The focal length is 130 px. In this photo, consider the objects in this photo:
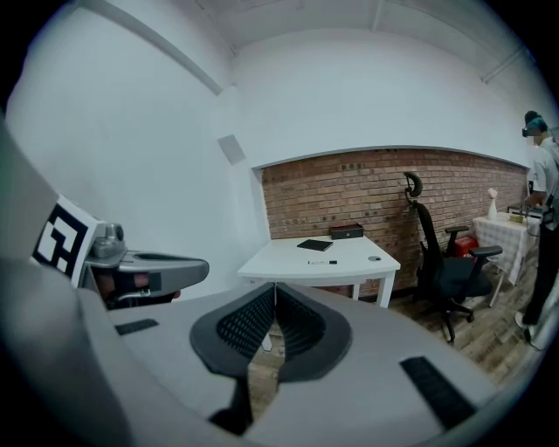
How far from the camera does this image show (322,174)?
1059mm

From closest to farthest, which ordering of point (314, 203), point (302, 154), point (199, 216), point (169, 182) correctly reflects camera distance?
point (169, 182) < point (199, 216) < point (302, 154) < point (314, 203)

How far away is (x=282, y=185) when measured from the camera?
3.820 feet

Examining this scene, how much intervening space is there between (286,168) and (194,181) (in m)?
0.757

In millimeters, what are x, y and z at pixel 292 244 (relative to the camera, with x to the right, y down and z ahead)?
(110, 189, 1023)

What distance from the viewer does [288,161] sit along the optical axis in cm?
112.1

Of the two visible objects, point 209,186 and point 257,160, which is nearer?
point 209,186

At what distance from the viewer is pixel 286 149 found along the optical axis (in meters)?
0.964

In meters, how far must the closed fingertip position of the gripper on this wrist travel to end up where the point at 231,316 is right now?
0.052

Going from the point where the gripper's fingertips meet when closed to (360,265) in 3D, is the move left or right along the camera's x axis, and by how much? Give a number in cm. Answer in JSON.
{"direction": "right", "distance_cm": 39.4}

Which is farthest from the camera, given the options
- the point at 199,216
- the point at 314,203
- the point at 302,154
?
the point at 314,203

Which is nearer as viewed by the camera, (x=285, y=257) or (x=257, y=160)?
(x=285, y=257)

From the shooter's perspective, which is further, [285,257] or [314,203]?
[314,203]

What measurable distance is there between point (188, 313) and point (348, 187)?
1199mm

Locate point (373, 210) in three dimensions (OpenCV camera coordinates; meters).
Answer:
(0.805, -0.078, 0.977)

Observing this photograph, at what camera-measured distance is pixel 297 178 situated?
1.120 m

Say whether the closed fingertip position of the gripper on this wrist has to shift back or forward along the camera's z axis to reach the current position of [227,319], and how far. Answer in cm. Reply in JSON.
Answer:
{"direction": "back", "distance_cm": 5.2}

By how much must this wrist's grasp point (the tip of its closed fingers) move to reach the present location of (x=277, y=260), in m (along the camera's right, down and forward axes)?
(0.002, 0.189, 0.661)

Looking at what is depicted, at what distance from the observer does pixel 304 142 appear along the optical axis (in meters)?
0.920

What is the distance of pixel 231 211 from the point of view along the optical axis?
1.005 meters

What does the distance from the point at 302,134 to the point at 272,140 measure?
241 millimetres

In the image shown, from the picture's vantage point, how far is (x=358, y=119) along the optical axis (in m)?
0.782

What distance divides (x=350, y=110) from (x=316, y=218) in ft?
3.103

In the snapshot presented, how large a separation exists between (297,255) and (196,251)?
1.921 feet

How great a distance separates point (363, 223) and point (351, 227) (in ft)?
0.537

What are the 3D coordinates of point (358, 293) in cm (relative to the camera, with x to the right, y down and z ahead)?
(78.1, 71.8, 107.2)

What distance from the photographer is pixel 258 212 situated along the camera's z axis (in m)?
1.097
